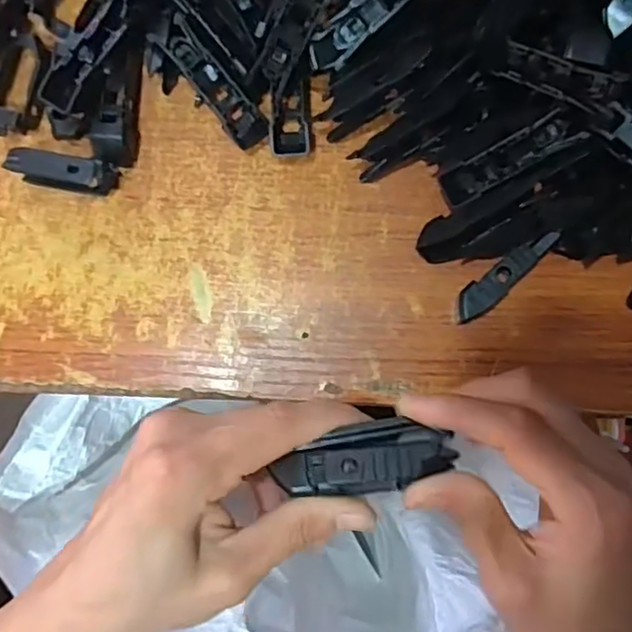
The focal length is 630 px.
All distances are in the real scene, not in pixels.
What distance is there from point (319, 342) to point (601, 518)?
158 millimetres

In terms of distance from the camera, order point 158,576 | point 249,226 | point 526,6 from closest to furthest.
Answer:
point 158,576 → point 526,6 → point 249,226

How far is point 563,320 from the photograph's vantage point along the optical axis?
0.303 meters

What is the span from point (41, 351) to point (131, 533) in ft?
0.467

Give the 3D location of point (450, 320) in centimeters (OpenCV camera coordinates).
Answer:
(6.8, 0.2, 31.0)

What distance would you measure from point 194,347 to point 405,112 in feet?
0.509

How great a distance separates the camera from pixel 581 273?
0.307 metres

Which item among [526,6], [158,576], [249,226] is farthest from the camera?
[249,226]

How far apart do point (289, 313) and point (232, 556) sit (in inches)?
5.17

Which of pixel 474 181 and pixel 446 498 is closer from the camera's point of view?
pixel 446 498

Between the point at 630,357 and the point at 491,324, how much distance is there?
0.073 meters

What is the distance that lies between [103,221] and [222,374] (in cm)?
9.7

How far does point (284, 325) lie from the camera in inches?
12.37

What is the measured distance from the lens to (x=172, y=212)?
0.322 metres

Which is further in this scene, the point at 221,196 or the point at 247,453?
the point at 221,196

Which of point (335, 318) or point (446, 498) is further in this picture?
point (335, 318)

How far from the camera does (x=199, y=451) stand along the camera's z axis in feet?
0.678

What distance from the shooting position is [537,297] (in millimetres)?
308

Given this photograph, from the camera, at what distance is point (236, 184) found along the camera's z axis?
321 millimetres

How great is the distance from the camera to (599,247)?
0.279 m

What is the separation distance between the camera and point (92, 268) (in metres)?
0.321

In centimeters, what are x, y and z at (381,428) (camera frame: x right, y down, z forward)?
(2.4, 4.0, 22.3)

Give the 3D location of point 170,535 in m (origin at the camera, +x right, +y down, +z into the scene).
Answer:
(-0.046, 0.071, 0.207)
